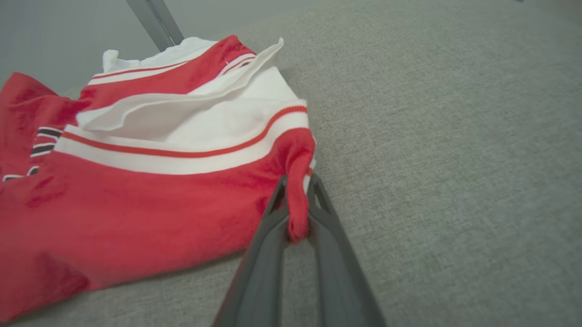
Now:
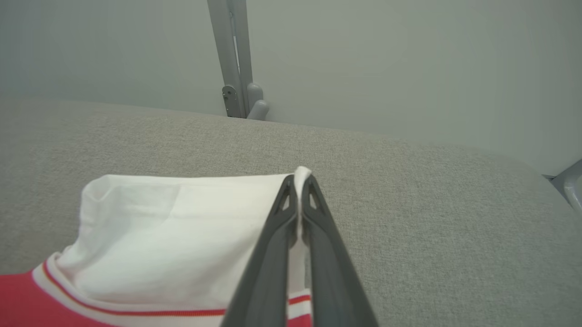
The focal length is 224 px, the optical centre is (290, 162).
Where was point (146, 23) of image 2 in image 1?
[83, 37]
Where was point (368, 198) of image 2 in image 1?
[273, 27]
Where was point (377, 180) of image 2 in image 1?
[280, 19]
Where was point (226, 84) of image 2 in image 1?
hidden
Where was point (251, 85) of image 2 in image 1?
hidden
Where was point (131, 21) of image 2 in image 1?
[71, 41]
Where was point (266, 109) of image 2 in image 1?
hidden
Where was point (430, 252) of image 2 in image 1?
[324, 28]
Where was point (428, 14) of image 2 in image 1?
out of view
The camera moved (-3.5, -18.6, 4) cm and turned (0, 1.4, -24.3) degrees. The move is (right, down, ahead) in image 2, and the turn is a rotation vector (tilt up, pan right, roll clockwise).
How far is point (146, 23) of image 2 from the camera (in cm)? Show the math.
In image 1: (83, 37)
Lens distortion: too large to triangulate
Depth by eye ~ 46.5 cm
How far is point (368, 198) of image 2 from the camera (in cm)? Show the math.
In image 1: (273, 27)
Lens distortion: small
Corrected for the turn = (273, 27) rotated by (0, -1.4, 24.3) degrees = (325, 31)
Disparity in y = 31 - 198 = -167 px
Pixels from centre = 31 - 162 = -131 px
Depth = (focal length * move down - pixels from centre * move ahead) / disparity = (224 * (-18.6) - (-131) * 4) / (-167) = (-4166.4 - (-524)) / (-167) = -3642.4 / (-167) = 21.8 cm
